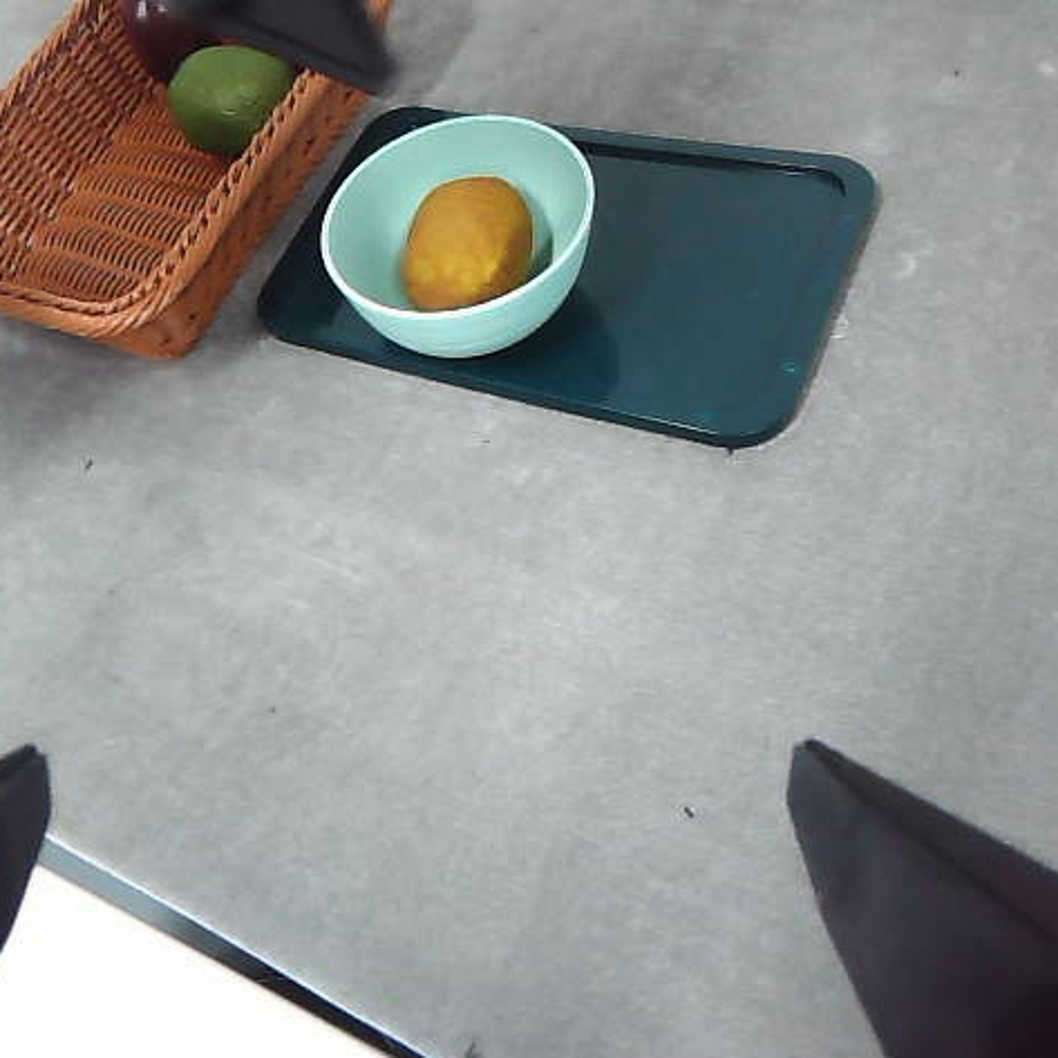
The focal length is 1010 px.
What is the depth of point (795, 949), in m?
0.320
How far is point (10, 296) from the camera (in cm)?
47.4
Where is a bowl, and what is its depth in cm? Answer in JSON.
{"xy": [367, 227], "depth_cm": 47.2}
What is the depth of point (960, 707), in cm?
34.4
